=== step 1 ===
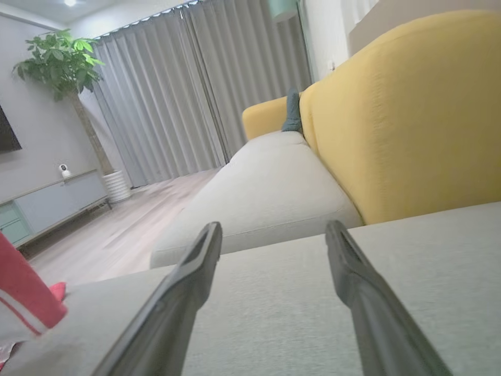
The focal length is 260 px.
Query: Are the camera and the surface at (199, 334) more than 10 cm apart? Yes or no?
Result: Yes.
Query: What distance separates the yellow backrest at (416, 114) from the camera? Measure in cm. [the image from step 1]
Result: 44.0 cm.
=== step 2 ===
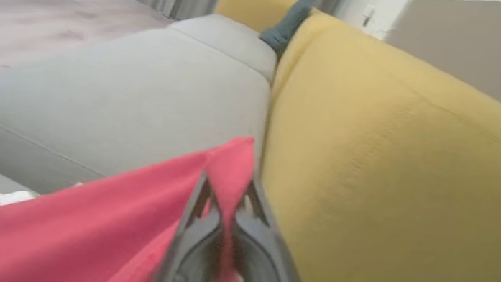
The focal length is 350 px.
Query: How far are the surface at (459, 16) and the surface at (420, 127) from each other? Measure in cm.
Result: 84.8 cm.
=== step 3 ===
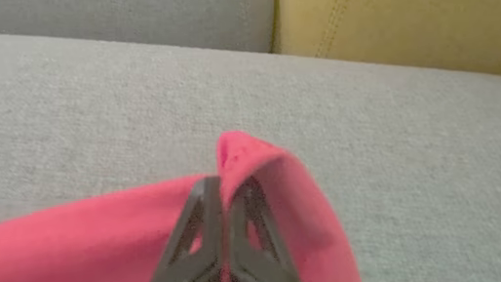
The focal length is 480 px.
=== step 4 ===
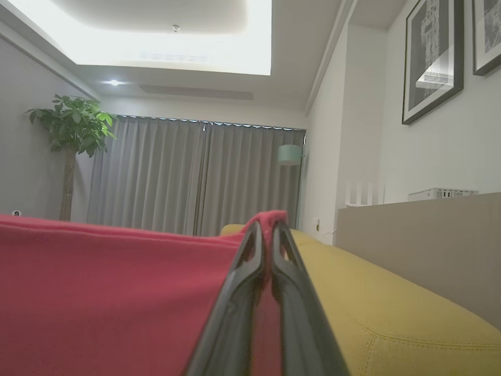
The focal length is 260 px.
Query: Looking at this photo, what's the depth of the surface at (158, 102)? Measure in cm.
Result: 390.3 cm.
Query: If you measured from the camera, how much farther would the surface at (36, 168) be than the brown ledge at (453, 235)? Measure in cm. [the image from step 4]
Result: 235.9 cm.
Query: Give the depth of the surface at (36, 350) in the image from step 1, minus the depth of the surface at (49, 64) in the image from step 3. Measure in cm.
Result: 8.3 cm.
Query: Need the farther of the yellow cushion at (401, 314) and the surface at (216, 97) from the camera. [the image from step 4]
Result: The surface at (216, 97).
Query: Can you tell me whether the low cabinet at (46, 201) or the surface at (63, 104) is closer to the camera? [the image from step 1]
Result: The low cabinet at (46, 201).
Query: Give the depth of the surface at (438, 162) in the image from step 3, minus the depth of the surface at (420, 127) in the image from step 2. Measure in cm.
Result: -18.1 cm.
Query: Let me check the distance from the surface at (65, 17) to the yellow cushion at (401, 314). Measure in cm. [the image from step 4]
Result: 350.6 cm.
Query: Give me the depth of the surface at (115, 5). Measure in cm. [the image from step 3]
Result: 38.5 cm.
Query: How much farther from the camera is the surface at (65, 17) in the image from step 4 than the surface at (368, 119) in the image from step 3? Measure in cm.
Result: 234.1 cm.
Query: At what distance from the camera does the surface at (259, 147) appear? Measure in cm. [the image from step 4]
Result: 373.9 cm.
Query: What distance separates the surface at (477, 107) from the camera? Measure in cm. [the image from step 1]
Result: 41.7 cm.
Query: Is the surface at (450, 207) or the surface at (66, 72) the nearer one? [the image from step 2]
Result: The surface at (450, 207).
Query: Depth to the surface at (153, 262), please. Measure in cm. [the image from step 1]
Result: 67.3 cm.
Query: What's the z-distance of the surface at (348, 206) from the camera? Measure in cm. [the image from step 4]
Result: 155.1 cm.
